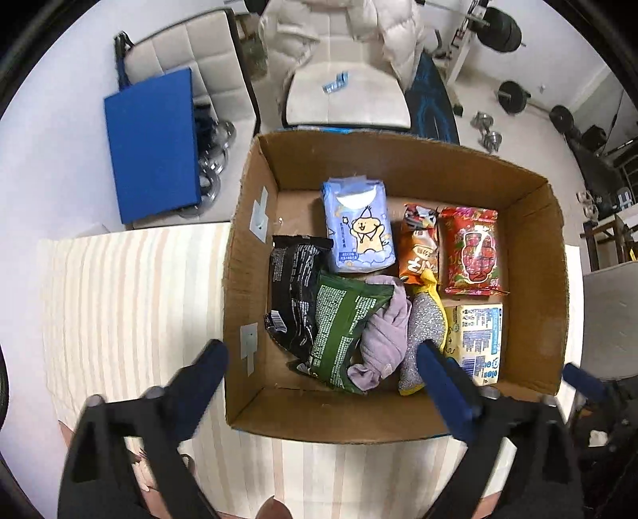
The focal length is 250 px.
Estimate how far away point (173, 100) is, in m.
0.451
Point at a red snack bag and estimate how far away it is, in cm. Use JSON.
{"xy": [472, 251], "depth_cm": 23.9}
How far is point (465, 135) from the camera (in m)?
1.104
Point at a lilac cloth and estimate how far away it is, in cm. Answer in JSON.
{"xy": [384, 331], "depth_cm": 22.3}
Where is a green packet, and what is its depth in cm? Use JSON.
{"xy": [342, 323], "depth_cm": 21.0}
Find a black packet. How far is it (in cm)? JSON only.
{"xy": [293, 291], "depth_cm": 22.7}
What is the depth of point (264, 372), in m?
0.256
